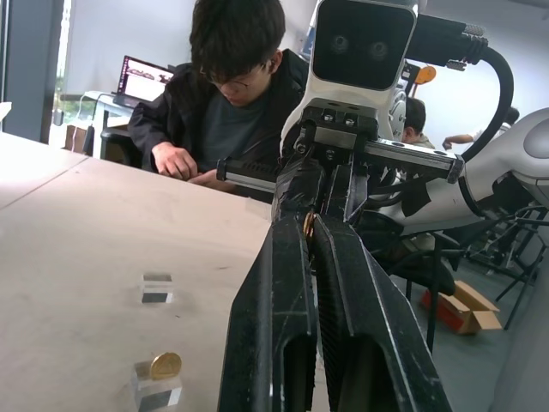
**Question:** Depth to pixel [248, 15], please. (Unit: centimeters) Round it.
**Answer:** 70 centimeters.

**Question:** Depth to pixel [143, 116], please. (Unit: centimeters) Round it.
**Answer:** 93 centimeters.

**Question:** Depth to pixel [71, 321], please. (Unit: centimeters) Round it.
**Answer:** 28 centimeters.

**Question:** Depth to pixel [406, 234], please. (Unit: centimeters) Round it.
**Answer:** 35 centimeters.

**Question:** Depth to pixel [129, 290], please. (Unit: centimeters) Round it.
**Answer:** 33 centimeters.

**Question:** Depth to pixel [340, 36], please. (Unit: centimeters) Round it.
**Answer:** 15 centimeters.

